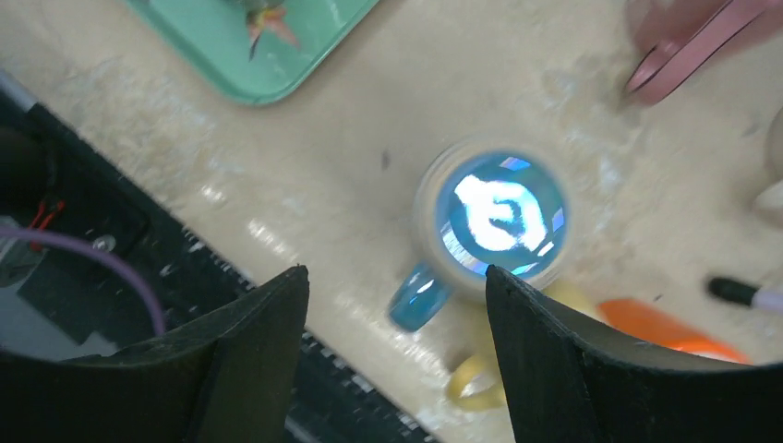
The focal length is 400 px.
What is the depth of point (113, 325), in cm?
31.4
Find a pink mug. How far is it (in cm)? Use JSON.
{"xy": [689, 31], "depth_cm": 24.1}
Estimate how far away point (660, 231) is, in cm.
29.8
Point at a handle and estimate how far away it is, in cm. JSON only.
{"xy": [672, 62], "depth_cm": 23.2}
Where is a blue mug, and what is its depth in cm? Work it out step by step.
Location: (493, 209)
Edges: (414, 223), (563, 258)
Size in the image = √((563 − 414)² + (258 − 223)²) = 153 px
Actual size ≈ 7.3 cm
Distance from the camera = focal length × actual size ÷ size in the image = 400 × 7.3 ÷ 153 = 19.1 cm
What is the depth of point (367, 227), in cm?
30.9
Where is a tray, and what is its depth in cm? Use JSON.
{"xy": [199, 25], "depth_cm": 30.4}
